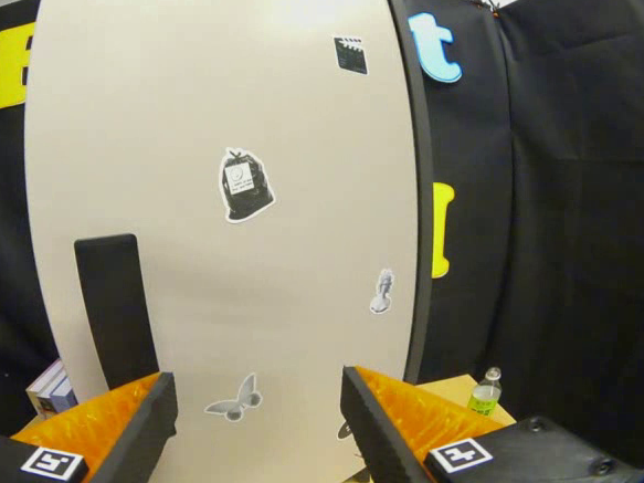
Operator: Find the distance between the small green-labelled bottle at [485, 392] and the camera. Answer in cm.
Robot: I'd estimate 59.6 centimetres.
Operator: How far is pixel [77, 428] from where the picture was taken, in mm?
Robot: 84 millimetres from the camera.
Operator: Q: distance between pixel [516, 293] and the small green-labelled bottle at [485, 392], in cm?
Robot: Roughly 54.8 centimetres.
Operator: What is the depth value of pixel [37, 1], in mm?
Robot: Close to 560 millimetres.
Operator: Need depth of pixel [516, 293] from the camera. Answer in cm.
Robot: Looks like 103.4 centimetres.
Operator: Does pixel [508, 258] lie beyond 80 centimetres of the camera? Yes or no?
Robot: yes
